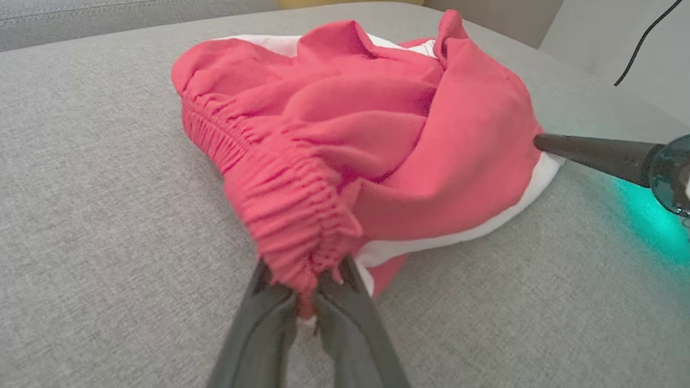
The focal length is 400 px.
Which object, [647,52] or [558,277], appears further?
[647,52]

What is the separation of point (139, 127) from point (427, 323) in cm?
17.6

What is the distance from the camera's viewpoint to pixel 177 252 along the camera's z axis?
0.505 ft

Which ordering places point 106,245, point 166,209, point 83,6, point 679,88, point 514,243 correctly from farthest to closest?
1. point 679,88
2. point 83,6
3. point 514,243
4. point 166,209
5. point 106,245

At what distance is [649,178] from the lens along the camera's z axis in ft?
0.79

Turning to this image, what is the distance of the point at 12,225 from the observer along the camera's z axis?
143 mm

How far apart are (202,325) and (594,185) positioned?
278mm

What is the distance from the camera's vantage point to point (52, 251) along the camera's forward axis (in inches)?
5.49

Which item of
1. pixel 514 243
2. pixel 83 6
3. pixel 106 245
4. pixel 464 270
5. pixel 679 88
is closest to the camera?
pixel 106 245

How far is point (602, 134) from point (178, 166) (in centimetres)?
35.0

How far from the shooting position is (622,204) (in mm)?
289

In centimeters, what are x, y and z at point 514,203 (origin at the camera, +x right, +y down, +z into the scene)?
(9.6, 0.5, 23.5)

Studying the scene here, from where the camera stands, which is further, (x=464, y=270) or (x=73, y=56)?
(x=73, y=56)

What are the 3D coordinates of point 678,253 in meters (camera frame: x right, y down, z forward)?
(0.216, 0.039, 0.271)

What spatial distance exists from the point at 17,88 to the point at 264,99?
0.546ft

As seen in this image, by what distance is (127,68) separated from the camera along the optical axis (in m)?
0.26

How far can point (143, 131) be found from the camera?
0.667 ft

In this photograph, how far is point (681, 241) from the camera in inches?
10.96

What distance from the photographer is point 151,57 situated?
0.914 feet

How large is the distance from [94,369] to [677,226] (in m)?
0.35

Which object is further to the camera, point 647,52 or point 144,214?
point 647,52

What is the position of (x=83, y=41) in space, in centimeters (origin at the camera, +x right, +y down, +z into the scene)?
(-20.9, -12.3, 29.4)

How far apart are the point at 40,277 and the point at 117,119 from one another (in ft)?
0.35
